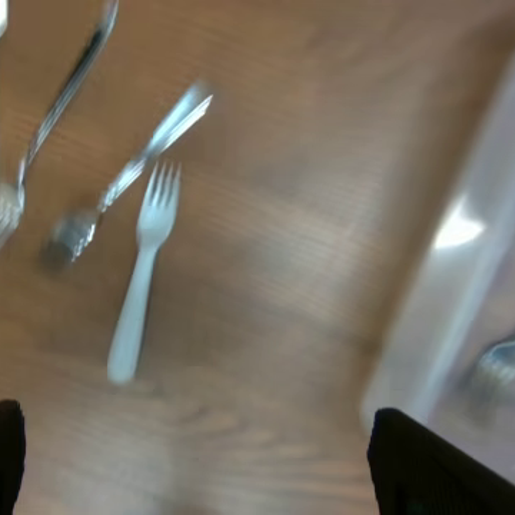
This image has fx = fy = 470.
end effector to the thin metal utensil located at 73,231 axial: 0.247 metres
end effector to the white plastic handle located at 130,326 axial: 0.218 metres
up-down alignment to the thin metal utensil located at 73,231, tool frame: down: 0.061 metres
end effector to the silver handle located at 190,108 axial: 0.279 metres
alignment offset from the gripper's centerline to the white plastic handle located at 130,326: left: 0.051 metres / down: 0.126 metres
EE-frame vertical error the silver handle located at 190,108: up: 0.022 metres
